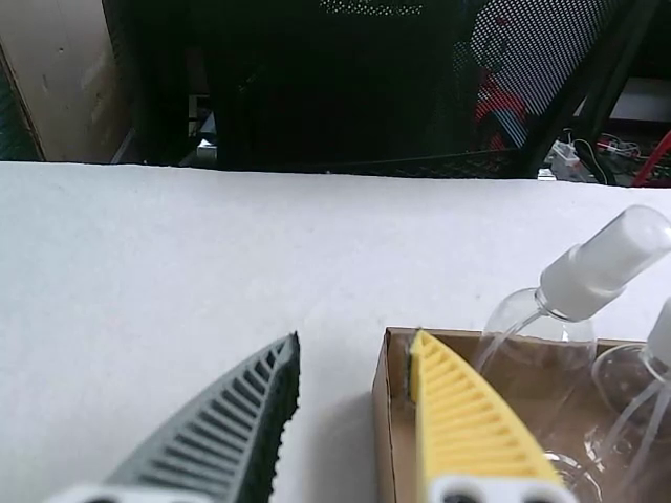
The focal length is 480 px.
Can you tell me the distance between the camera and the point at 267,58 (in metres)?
0.524

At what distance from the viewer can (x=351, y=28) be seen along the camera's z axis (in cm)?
49.6
